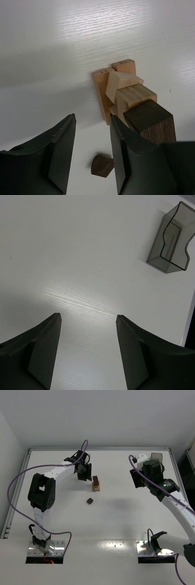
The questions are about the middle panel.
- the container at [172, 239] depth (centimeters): 46.9
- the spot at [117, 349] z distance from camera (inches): 15.8
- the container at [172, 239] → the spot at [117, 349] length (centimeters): 34.4
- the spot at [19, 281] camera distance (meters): 0.344
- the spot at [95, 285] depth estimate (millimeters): 394
